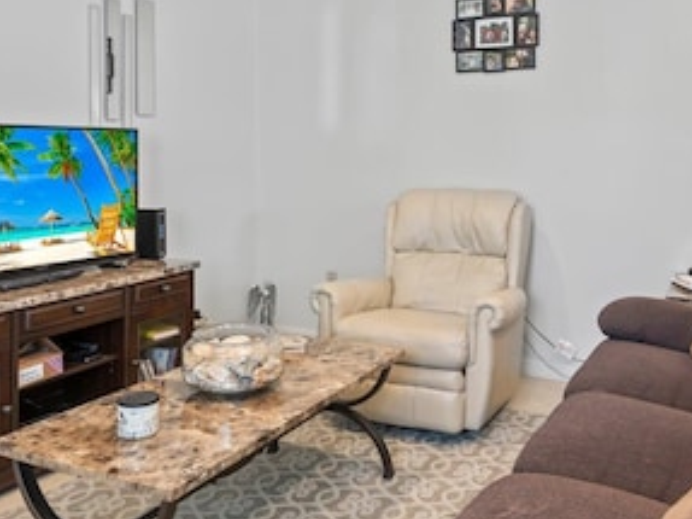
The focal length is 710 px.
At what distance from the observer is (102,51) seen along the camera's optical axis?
3.48 meters

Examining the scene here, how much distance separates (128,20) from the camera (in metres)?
3.60

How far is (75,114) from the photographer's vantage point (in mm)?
3410

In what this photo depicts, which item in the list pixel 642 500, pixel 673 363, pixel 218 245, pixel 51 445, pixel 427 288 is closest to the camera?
pixel 642 500

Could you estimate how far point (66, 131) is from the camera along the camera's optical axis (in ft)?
9.71

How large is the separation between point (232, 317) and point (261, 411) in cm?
244

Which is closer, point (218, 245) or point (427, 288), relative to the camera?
point (427, 288)

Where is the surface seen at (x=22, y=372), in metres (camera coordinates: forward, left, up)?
(2.73, 1.15, -0.39)

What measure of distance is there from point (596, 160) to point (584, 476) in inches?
85.7

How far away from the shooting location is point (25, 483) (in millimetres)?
1919

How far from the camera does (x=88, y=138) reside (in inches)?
120

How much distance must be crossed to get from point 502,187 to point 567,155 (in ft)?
1.27

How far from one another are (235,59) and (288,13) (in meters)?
0.44

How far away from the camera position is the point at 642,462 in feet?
5.63

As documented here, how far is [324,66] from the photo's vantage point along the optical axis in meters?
4.23

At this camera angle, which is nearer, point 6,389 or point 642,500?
point 642,500

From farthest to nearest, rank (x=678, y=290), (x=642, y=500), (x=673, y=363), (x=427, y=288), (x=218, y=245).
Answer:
(x=218, y=245)
(x=427, y=288)
(x=678, y=290)
(x=673, y=363)
(x=642, y=500)

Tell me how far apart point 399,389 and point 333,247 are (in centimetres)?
150

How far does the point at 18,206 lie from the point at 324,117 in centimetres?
197

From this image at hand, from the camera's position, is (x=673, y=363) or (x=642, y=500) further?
(x=673, y=363)

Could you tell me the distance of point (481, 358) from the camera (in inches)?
116

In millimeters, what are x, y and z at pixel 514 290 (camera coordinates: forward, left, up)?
(3270, -781, -132)

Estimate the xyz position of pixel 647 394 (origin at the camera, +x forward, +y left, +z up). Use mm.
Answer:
(2165, -914, -398)
